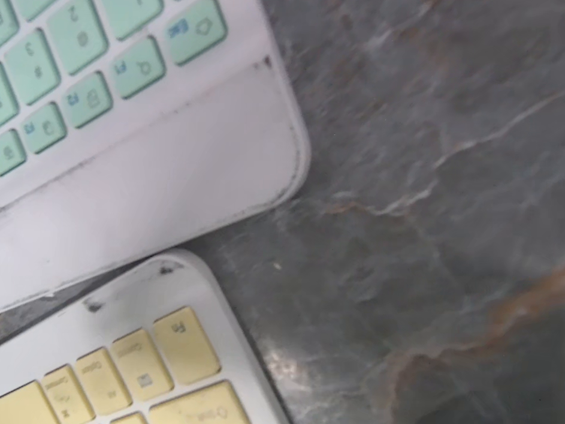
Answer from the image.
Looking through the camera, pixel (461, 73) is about 8.5 centimeters away.
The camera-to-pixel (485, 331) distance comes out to 9.2 centimeters.
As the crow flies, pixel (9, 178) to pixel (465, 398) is 13.0 centimeters.
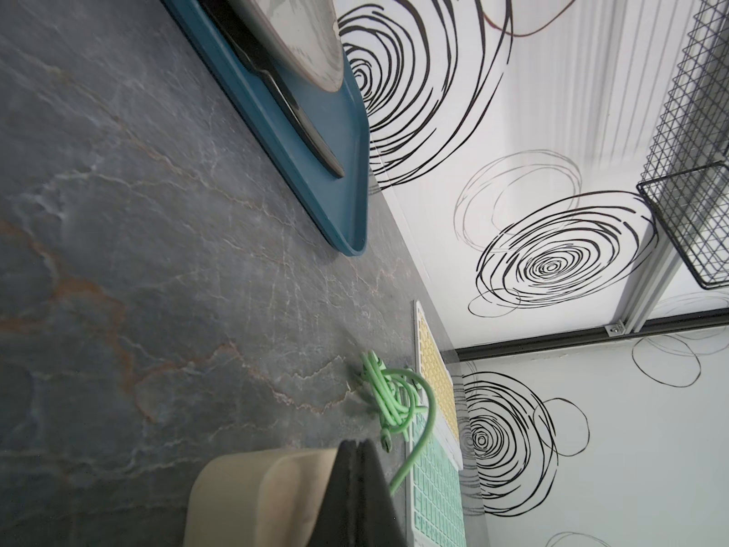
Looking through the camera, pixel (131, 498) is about 7.3 centimeters away.
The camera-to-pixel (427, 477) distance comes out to 30.0 centimeters.
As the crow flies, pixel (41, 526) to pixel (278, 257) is 11.2 centimeters.
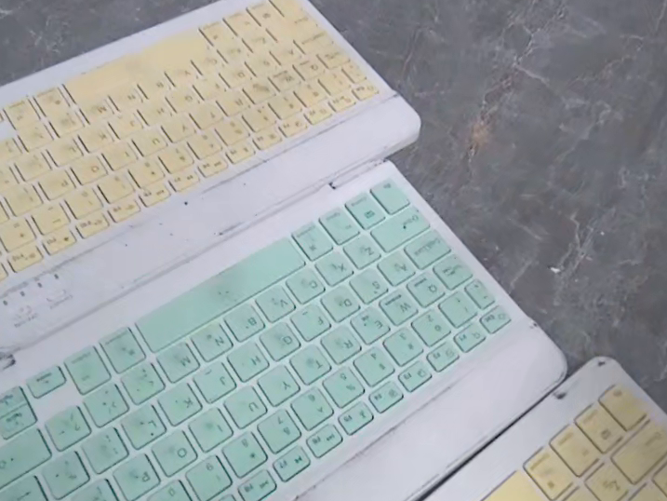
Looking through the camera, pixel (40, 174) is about 33.2 centimeters away.
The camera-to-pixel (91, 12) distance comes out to 40.9 centimeters.
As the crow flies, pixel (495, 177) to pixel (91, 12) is 26.2 centimeters.
